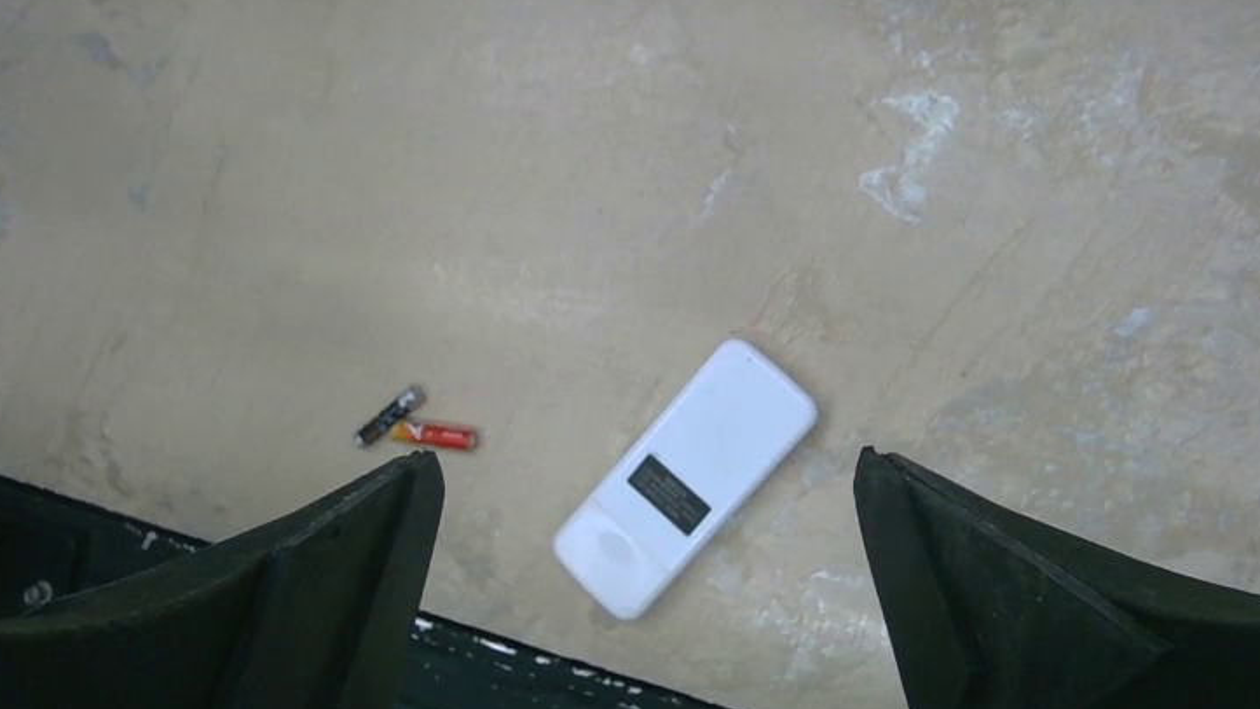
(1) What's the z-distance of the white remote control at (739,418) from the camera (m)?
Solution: About 0.332 meters
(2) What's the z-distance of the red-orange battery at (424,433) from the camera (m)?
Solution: About 0.374 meters
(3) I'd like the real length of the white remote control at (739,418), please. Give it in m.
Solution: About 0.131 meters
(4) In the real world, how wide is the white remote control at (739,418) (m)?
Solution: About 0.051 meters
